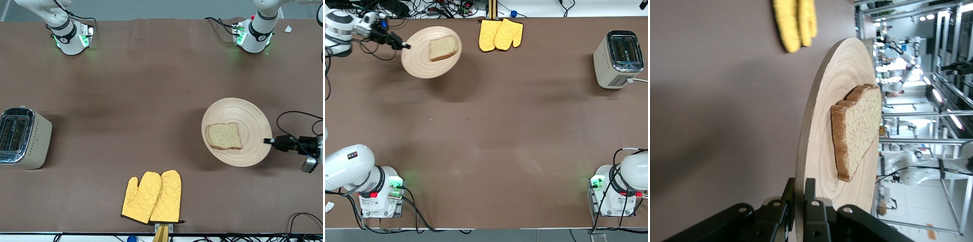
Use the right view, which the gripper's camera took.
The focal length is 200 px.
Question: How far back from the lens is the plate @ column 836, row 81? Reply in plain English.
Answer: Looks like 23 cm.

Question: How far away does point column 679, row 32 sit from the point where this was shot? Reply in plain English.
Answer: About 24 cm.

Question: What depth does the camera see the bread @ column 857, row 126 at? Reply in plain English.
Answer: I'd say 27 cm.

